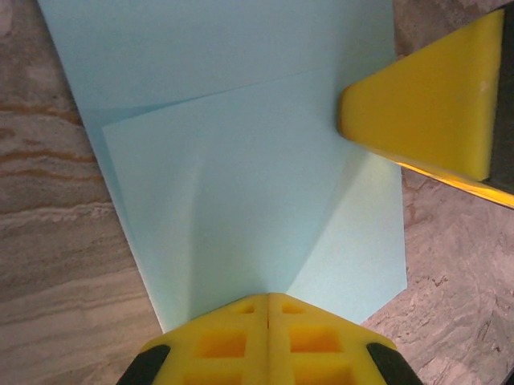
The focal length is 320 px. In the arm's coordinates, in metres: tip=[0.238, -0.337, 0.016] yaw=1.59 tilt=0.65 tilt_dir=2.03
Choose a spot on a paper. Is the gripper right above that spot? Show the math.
Paper: pixel (206, 98)
Going straight down, the gripper lands at: (262, 308)
Error right in the image: about -0.017 m
Error up in the image: about 0.059 m
Image right, in the arm's axes = (cos(yaw), sin(yaw)) = (cos(1.59), sin(1.59)) = (-0.019, 1.000)
Image up, in the arm's axes = (-sin(yaw), cos(yaw)) = (-1.000, -0.019)
Move = error right * image right + error up * image up = -0.017 * (-0.019, 1.000) + 0.059 * (-1.000, -0.019) = (-0.059, -0.018) m
New position = tip + move = (0.238, -0.337) + (-0.059, -0.018) = (0.179, -0.355) m
Length of the move = sqrt((-0.059)^2 + (-0.018)^2) = 0.062 m
Lined up (within 0.02 m)? 0.062 >= 0.02, so no
